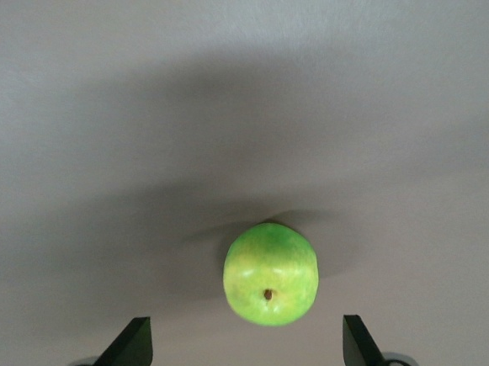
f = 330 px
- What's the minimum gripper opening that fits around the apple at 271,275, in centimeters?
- 7.7cm
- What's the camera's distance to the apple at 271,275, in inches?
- 10.0in
